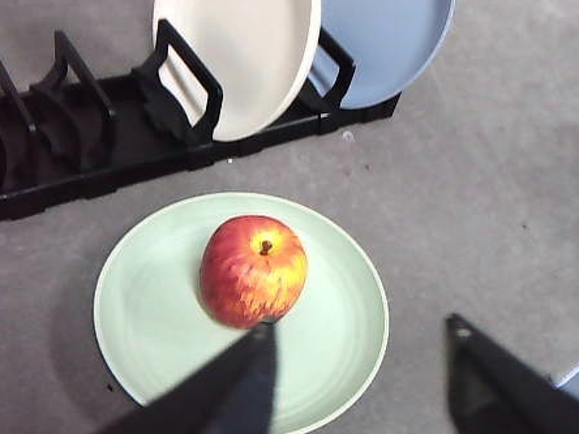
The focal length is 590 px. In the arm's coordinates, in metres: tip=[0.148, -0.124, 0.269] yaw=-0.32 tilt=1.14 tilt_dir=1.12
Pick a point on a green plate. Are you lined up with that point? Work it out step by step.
Green plate: at (157, 331)
Spot straight below the gripper: below the image
Offset right in the image: about -0.072 m
Offset up in the image: about 0.148 m
Image right, in the arm's axes = (cos(yaw), sin(yaw)) = (cos(-0.32), sin(-0.32)) = (0.949, -0.315)
Image up, in the arm's axes = (-sin(yaw), cos(yaw)) = (0.315, 0.949)
Move = offset right * image right + offset up * image up = -0.072 * (0.949, -0.315) + 0.148 * (0.315, 0.949) = (-0.022, 0.163) m
New position = tip + move = (0.148, -0.124) + (-0.022, 0.163) = (0.126, 0.039) m
Length of the move = sqrt((-0.022)^2 + 0.163^2) = 0.164 m
Lined up (within 0.02 m)? 0.164 >= 0.02, so no
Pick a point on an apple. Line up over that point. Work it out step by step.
Apple: at (254, 266)
Spot straight below the gripper: below the image
Offset right in the image: about -0.018 m
Offset up in the image: about 0.168 m
Image right, in the arm's axes = (cos(yaw), sin(yaw)) = (cos(-0.32), sin(-0.32)) = (0.949, -0.315)
Image up, in the arm's axes = (-sin(yaw), cos(yaw)) = (0.315, 0.949)
Move = offset right * image right + offset up * image up = -0.018 * (0.949, -0.315) + 0.168 * (0.315, 0.949) = (0.036, 0.165) m
New position = tip + move = (0.148, -0.124) + (0.036, 0.165) = (0.184, 0.041) m
Length of the move = sqrt(0.036^2 + 0.165^2) = 0.169 m
Already lined up (within 0.02 m)? 0.169 >= 0.02, so no
